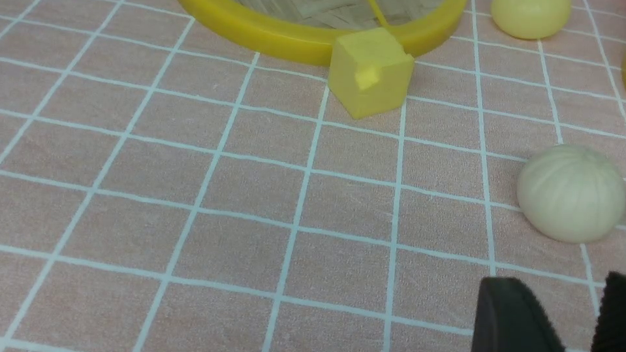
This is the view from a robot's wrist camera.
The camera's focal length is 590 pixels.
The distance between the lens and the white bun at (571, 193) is thirty centimetres.
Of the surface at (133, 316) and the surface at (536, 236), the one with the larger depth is the surface at (536, 236).
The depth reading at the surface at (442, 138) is thirty-seven centimetres.
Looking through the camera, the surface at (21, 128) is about thirty-two centimetres away.
